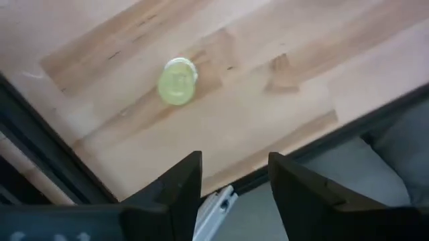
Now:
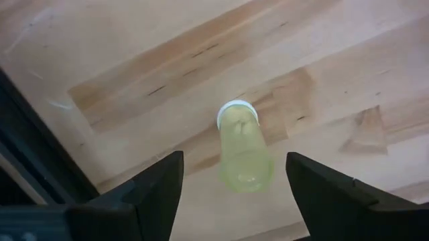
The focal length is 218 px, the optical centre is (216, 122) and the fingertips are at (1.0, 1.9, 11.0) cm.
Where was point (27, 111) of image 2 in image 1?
[6, 84]
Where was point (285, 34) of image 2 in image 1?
[205, 3]
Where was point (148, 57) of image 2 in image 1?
[102, 28]
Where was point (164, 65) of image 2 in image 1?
[116, 34]
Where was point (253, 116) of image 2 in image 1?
[192, 70]
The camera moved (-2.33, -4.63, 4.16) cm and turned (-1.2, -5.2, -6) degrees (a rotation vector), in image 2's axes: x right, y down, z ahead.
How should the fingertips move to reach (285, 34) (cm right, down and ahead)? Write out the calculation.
In image 1: (205, 3)
Lens distortion: small
With the camera's turn undone = (205, 3) rotated by (1.2, 5.2, 6) degrees = (238, -3)
Disparity in x = 238 - 285 = -47 px
Pixels from centre = 238 - 216 = 22 px
Depth = (focal length · move right - pixels from centre · move ahead) / disparity = (218 · (-2.33) - 22 · 4.16) / (-47) = (-507.94 - 91.52) / (-47) = -599.46 / (-47) = 12.8 cm
Right of the camera = (x - centre x) · depth / focal length = (285 - 216) · 12.8 / 218 = 4.1 cm
Down from the camera = (y - centre y) · depth / focal length = (34 - 122) · 12.8 / 218 = -5.2 cm
From the fingertips = (right, down, depth) - fingertips = (4.1, -5.2, 12.8) - (1.0, 1.9, 11.0) = (3.1, -7.1, 1.8) cm
Between the fingers? no
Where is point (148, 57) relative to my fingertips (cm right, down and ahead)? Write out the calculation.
In image 1: (102, 28)
Lens distortion: small
With the camera's turn undone = (102, 28) rotated by (1.2, 5.2, 6) degrees = (135, 16)
Disparity in y = 16 - 57 = -41 px
Pixels from centre = 16 - 122 = -106 px
Depth = (focal length · move down - pixels from centre · move ahead) / disparity = (218 · (-4.63) - (-106) · 4.16) / (-41) = (-1009.34 - (-440.96)) / (-41) = -568.38 / (-41) = 13.9 cm
Right of the camera = (x - centre x) · depth / focal length = (148 - 216) · 13.9 / 218 = -4.3 cm
Down from the camera = (y - centre y) · depth / focal length = (57 - 122) · 13.9 / 218 = -4.1 cm
From the fingertips = (right, down, depth) - fingertips = (-4.3, -4.1, 13.9) - (1.0, 1.9, 11.0) = (-5.3, -6.0, 2.9) cm
Between the fingers? no
